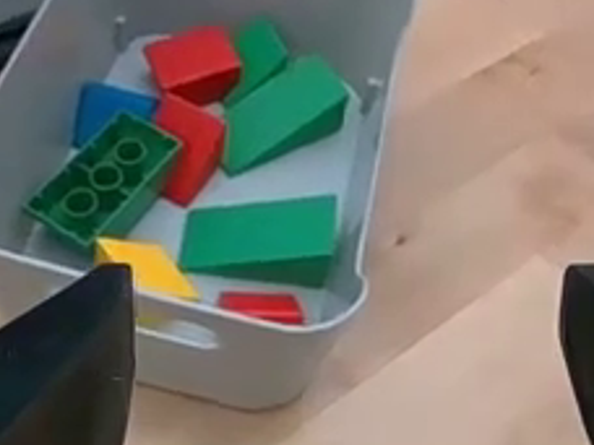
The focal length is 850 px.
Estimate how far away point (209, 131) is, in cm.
37.0
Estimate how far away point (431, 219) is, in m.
0.38
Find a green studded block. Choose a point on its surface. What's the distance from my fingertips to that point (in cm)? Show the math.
Where the fingertips would meet: pixel (345, 317), depth ≈ 11.0 cm
Green studded block: pixel (100, 191), depth ≈ 34.4 cm
Ahead = object depth − fingertip depth = 34.4 − 11.0 = 23.4 cm
Right of the fingertips ≈ -7.8 cm
Down from the fingertips ≈ -1.0 cm
Straight-line distance = √(ahead² + right² + down²) = √(23.4² + (-7.8)² + (-1.0)²) = 24.7 cm
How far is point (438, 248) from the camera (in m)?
0.37
